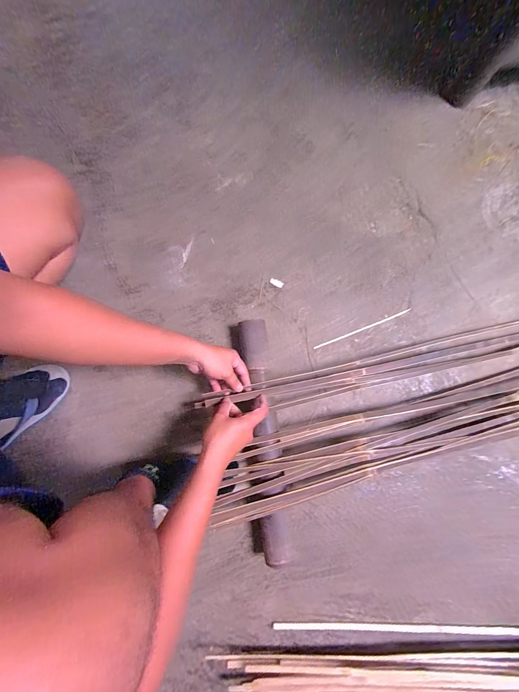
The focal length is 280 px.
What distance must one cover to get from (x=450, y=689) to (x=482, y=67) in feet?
4.531

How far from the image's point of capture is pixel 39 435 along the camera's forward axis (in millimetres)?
593

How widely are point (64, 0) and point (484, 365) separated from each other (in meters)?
1.550

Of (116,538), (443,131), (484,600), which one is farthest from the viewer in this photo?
(443,131)

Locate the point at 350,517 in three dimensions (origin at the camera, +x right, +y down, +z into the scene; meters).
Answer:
(0.195, 0.372, 0.621)

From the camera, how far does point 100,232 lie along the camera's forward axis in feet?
2.259

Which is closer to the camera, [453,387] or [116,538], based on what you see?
[116,538]

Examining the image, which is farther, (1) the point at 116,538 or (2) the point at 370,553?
(2) the point at 370,553

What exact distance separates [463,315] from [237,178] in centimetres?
68.9

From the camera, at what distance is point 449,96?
814 mm

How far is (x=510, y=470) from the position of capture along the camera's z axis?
653mm

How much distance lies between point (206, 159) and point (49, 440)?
0.818 m

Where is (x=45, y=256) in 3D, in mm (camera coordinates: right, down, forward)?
(-344, -143, 429)

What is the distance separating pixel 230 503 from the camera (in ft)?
1.748

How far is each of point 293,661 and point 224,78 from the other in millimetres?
1444

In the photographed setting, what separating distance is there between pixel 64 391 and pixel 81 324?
35.4 centimetres

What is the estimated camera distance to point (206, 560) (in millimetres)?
577

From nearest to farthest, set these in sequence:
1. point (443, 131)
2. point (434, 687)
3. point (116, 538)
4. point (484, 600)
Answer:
point (116, 538) < point (434, 687) < point (484, 600) < point (443, 131)

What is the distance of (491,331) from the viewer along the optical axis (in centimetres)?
68.8

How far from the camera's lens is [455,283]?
2.390 feet

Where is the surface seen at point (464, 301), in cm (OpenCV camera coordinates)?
(51.1, -11.3, 71.8)

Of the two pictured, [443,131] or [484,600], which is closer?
[484,600]

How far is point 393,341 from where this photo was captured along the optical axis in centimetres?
69.1
